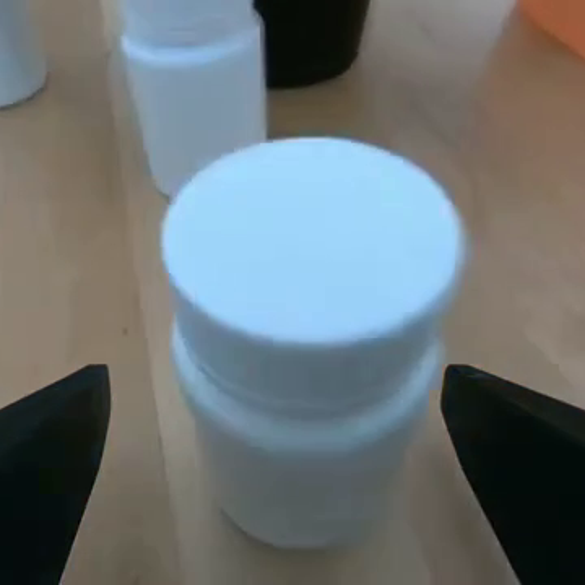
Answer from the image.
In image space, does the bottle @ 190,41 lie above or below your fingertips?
above
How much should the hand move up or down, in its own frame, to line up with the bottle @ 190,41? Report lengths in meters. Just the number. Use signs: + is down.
-0.069
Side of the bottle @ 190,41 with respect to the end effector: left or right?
left
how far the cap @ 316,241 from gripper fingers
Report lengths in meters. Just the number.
0.054
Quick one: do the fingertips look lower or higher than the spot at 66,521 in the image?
higher
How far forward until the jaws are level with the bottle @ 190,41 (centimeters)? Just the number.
5.3
